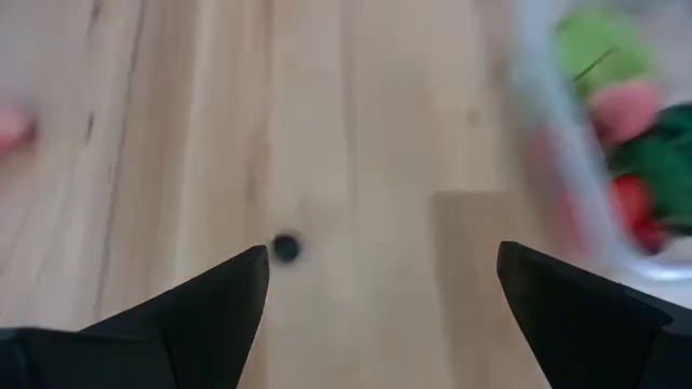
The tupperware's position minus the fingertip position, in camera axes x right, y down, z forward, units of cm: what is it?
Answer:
(13.1, -5.1, 8.2)
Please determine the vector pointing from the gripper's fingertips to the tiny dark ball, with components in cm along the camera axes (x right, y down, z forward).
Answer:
(-4.2, 0.7, 6.8)
